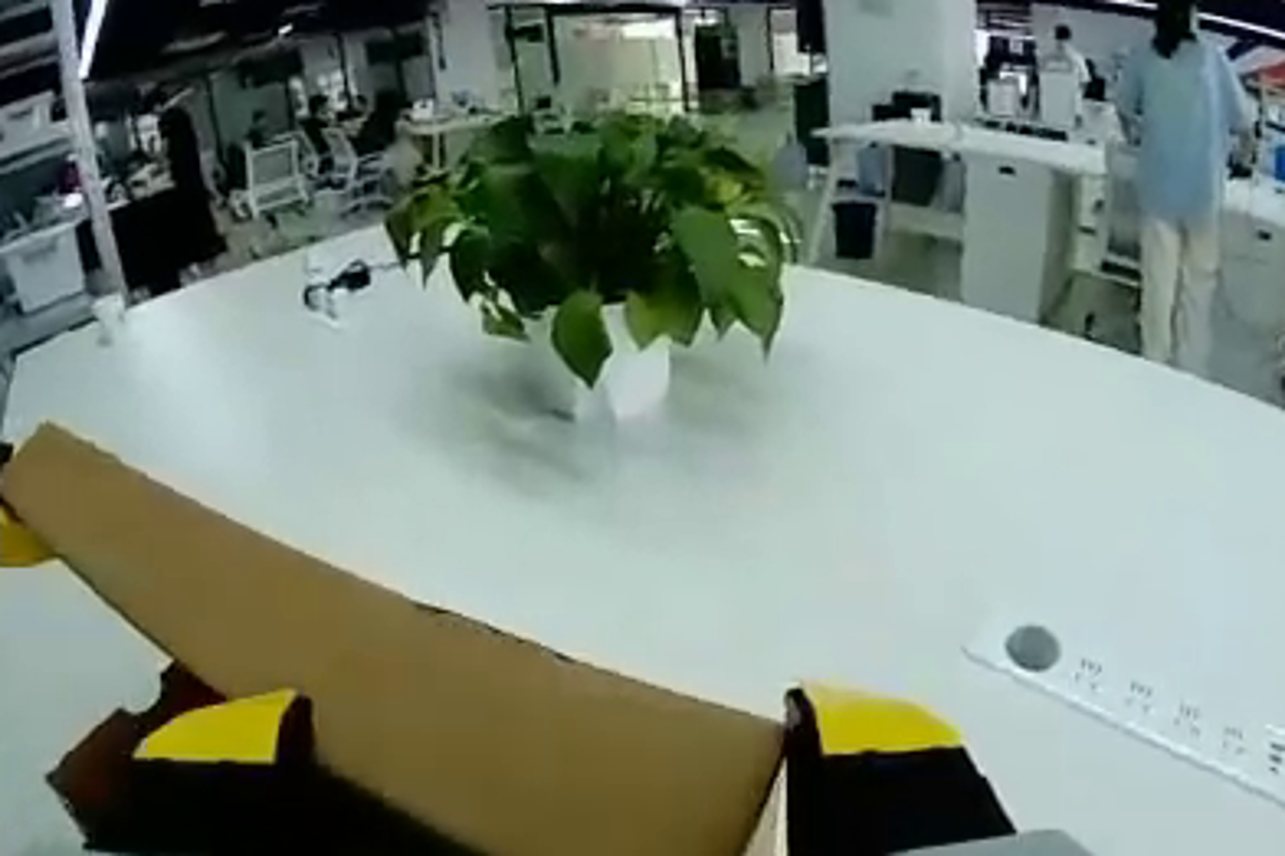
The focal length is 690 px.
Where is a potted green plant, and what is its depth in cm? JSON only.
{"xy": [617, 237], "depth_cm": 54.3}
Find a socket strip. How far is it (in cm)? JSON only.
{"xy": [1083, 673], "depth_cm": 30.9}
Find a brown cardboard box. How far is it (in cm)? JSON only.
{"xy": [617, 788], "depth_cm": 9.4}
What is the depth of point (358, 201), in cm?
549.1
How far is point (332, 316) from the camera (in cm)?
107.6
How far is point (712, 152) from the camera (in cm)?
55.1
